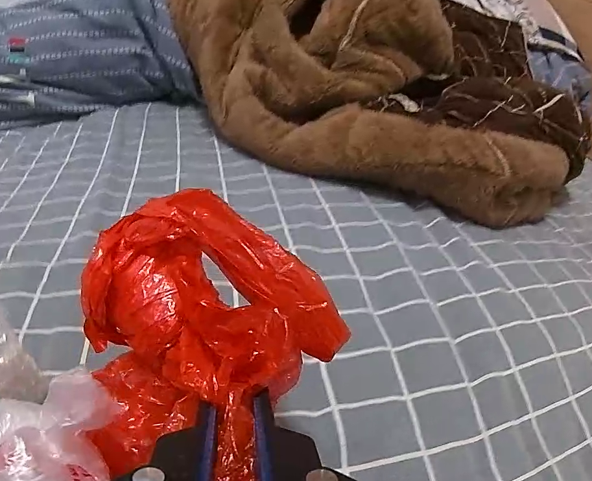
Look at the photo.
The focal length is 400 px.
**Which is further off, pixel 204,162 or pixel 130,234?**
pixel 204,162

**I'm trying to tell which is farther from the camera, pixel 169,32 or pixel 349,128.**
pixel 169,32

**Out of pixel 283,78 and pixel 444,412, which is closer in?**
pixel 444,412

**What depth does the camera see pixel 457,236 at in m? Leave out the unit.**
0.383

